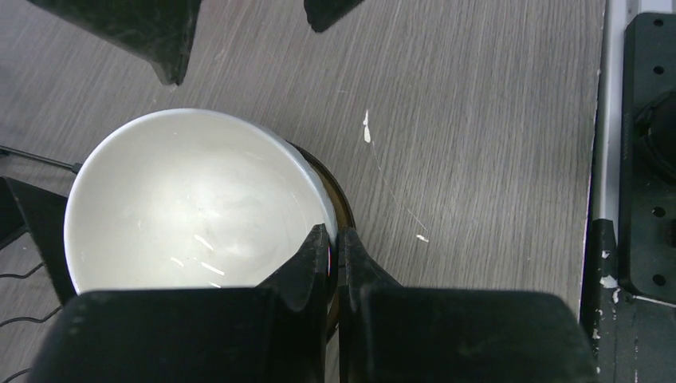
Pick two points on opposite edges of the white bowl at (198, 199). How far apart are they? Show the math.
True size ≈ 10.5 cm
Opposite edges: (68, 204), (325, 192)
Apparent size = √((325 - 68)² + (204 - 192)²) = 257 px
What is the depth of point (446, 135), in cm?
24.3
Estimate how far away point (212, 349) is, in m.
0.031
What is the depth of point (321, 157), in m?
0.250
